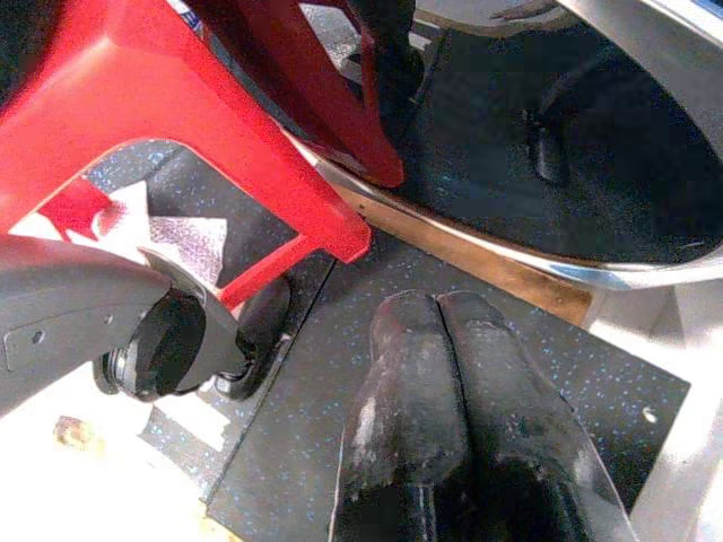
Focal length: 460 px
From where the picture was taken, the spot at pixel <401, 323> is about 3.0 inches away.
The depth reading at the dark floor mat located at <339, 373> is 25.4 inches.
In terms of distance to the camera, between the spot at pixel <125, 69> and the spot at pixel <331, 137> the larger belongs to the spot at pixel <331, 137>.
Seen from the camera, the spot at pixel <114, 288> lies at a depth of 10.5 inches.
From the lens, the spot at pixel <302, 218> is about 18.5 inches away.
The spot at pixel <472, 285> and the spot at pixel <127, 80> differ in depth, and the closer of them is the spot at pixel <127, 80>.
